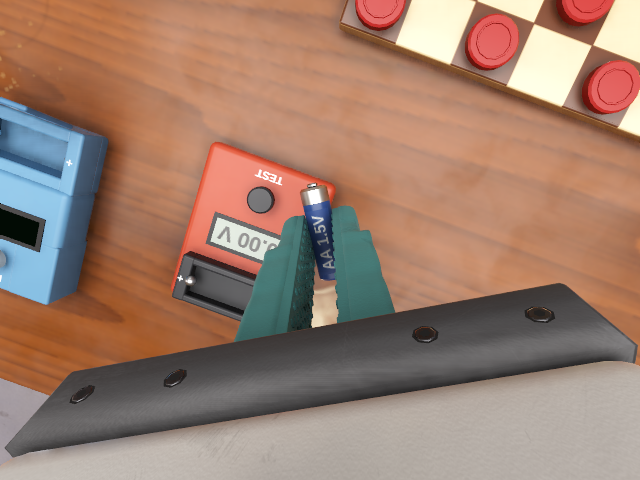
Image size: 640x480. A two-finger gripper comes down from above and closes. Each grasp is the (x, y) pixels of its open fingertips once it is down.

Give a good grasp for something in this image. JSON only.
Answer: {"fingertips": [[253, 170], [271, 228]]}

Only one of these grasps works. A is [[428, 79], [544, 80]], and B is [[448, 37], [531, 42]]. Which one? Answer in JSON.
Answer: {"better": "B", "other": "slips"}

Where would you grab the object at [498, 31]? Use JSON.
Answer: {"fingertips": [[463, 10], [514, 78]]}

